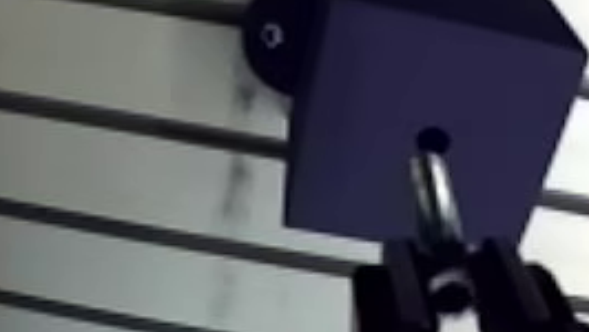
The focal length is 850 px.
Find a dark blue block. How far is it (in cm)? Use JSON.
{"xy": [430, 76], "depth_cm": 23.0}
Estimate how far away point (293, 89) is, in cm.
29.3
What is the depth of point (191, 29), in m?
0.30
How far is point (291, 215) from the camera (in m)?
0.26
